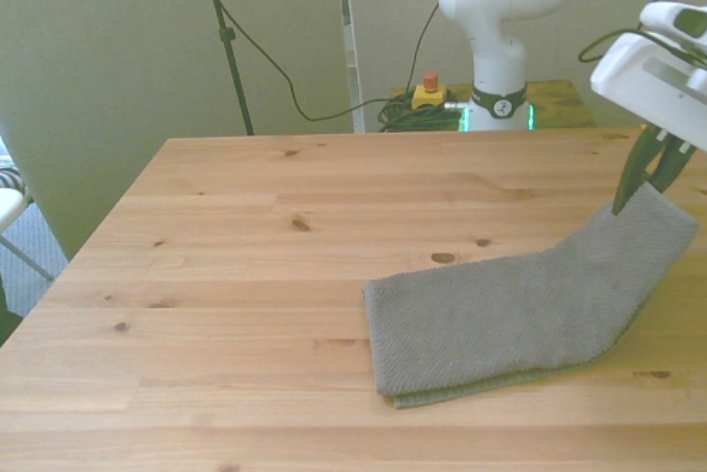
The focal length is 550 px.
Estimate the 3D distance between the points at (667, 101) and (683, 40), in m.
0.059
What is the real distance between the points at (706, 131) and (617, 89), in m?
0.098
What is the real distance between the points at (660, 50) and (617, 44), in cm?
3.9
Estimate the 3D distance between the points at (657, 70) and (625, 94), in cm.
3.7
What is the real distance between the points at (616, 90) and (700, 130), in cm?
9.3
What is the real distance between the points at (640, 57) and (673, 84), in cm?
4.2
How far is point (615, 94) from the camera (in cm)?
53.2
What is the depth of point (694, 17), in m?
0.494
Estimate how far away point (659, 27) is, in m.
0.507
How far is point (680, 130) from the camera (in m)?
0.539
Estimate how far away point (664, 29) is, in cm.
50.4
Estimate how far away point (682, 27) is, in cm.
49.7
